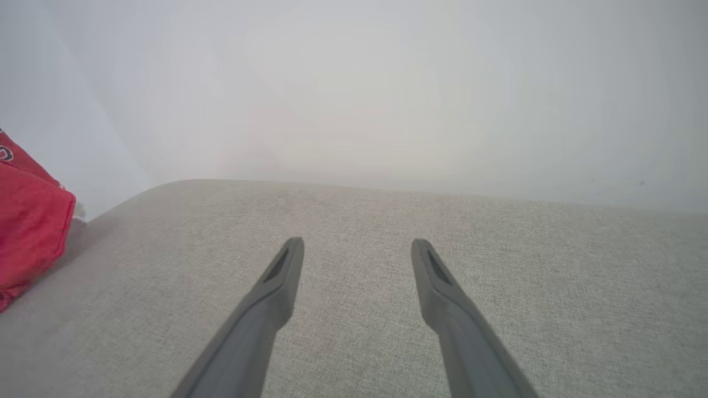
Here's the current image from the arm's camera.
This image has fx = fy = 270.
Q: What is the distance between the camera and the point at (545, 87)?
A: Roughly 371 millimeters
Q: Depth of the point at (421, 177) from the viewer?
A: Roughly 508 millimeters
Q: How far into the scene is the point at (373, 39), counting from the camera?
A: Roughly 411 millimeters
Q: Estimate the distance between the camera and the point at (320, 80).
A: Roughly 472 millimeters
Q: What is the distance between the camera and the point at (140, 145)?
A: Roughly 764 millimeters
